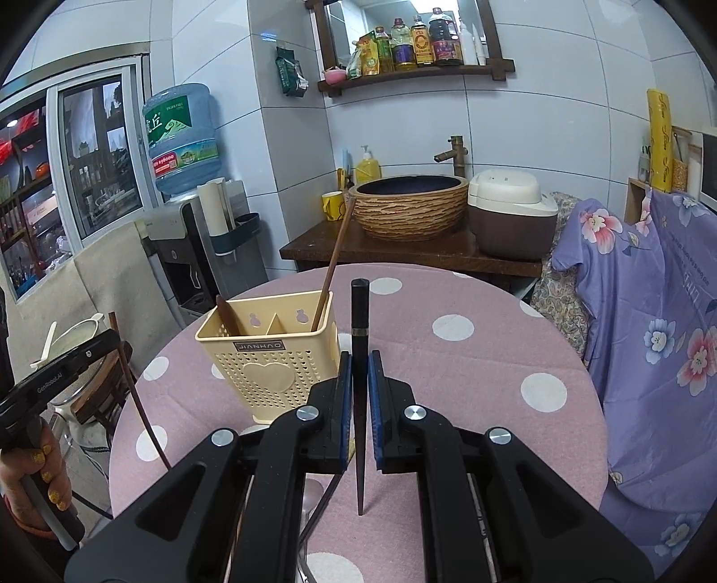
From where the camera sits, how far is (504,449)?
0.054 meters

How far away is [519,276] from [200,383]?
748mm

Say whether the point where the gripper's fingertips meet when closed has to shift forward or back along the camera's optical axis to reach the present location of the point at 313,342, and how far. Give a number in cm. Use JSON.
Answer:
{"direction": "forward", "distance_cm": 11.0}

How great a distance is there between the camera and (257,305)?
0.306m

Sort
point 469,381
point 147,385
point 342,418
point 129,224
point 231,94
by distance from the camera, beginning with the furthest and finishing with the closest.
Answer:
1. point 129,224
2. point 231,94
3. point 147,385
4. point 469,381
5. point 342,418

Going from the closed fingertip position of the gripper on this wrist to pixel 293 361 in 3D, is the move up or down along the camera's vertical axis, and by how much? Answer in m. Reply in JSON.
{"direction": "down", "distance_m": 0.033}

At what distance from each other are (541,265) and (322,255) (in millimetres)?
620

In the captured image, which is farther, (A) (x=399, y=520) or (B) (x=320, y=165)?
(B) (x=320, y=165)

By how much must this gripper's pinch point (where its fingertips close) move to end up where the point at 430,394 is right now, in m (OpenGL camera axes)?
(0.093, -0.102, -0.206)

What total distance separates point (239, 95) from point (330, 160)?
20.10 inches

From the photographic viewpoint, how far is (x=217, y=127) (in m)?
0.813

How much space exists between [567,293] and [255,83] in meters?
1.115

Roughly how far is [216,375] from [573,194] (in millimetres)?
1266

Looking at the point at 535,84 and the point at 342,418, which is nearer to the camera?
the point at 342,418

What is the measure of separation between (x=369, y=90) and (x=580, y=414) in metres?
1.208

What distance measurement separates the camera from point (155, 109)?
56.8 centimetres

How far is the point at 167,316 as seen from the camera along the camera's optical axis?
984 mm

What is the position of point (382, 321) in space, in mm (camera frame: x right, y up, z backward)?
(43, -57, -488)

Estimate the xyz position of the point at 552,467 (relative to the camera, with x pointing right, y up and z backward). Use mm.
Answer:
(215, -198, -200)

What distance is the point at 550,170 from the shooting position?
0.796m

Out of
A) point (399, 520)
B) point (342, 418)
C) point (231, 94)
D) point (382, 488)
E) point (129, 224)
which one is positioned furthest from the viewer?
point (129, 224)

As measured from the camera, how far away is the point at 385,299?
549 mm

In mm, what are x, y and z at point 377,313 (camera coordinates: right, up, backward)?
(35, -45, -512)

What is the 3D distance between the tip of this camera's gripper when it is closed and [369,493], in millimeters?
205

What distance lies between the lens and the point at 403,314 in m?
0.497

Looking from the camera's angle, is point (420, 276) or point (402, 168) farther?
point (402, 168)

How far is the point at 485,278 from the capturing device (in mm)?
682
